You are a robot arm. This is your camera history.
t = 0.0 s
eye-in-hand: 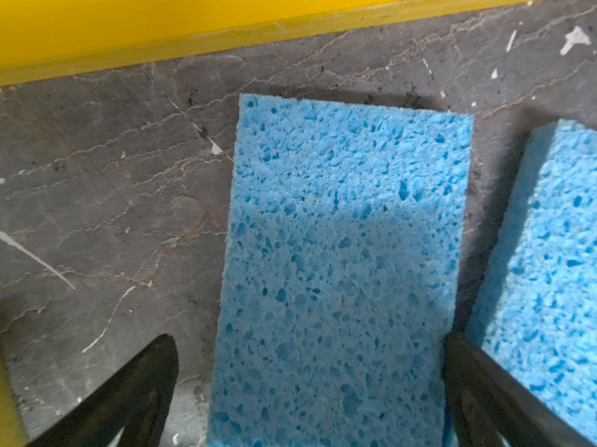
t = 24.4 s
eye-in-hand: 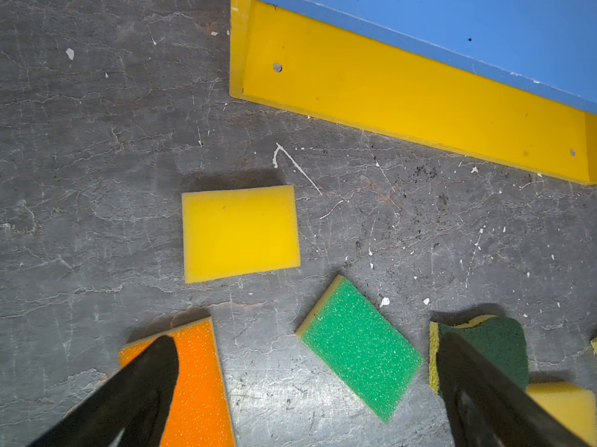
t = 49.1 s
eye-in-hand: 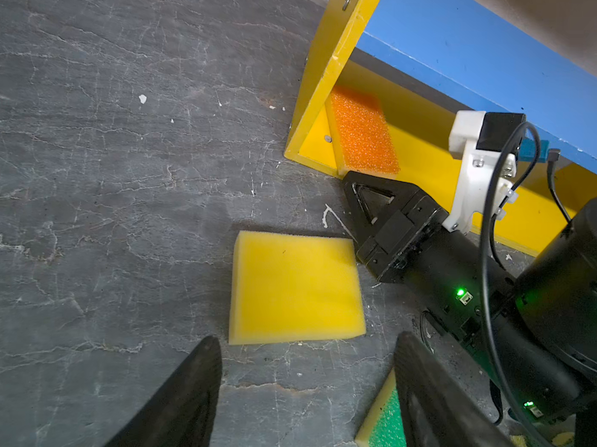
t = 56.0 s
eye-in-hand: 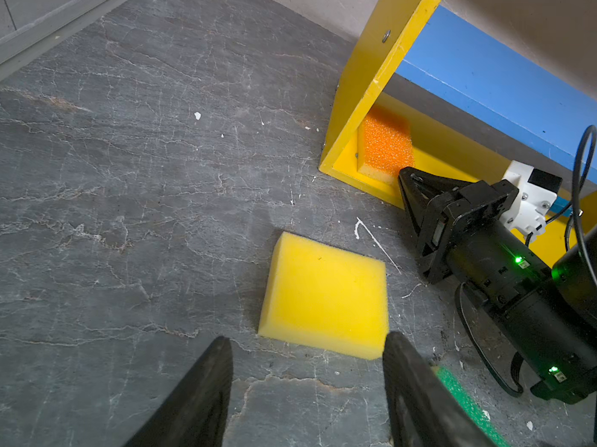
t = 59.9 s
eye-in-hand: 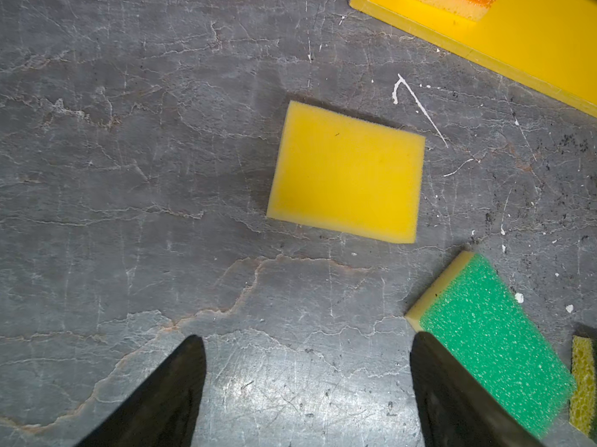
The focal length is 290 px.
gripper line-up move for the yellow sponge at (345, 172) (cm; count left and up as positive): (-2.6, 1.5)
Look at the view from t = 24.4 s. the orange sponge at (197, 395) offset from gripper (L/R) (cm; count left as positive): 8.9
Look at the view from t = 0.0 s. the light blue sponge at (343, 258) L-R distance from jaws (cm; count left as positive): -1.2
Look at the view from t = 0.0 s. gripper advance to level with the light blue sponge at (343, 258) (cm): 1.4
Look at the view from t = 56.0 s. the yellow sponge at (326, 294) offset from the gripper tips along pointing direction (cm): 10.4
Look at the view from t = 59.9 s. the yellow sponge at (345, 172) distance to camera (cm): 18.5
